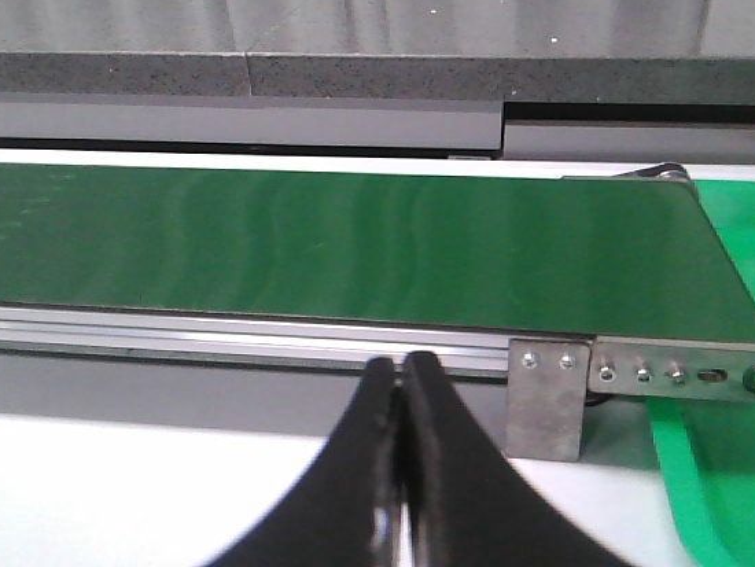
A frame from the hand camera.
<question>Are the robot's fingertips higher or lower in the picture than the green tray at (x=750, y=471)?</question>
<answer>higher</answer>
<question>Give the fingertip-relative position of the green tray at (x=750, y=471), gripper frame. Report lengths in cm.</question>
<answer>right: 15.3, down: 13.9, forward: 14.8</answer>
